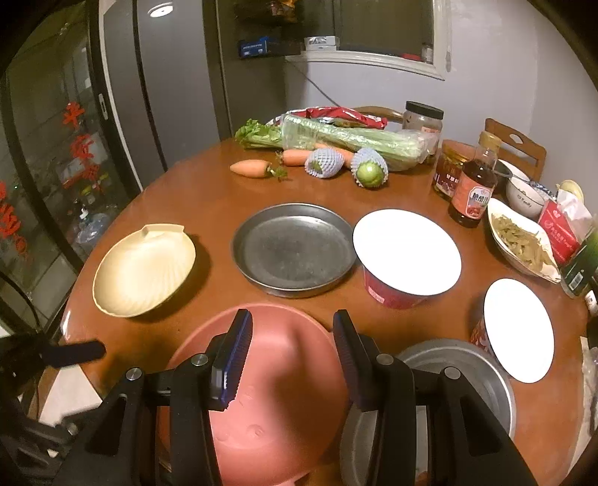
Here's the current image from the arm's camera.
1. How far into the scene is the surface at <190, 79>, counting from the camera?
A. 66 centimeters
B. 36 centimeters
A
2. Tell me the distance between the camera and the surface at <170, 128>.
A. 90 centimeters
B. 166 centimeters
A
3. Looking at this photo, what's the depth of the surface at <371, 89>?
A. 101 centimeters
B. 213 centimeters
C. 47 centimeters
A
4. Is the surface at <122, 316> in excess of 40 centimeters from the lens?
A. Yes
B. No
B
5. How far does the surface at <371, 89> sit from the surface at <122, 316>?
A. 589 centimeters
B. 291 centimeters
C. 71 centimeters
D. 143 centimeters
D
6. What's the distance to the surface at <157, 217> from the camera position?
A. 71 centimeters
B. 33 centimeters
B
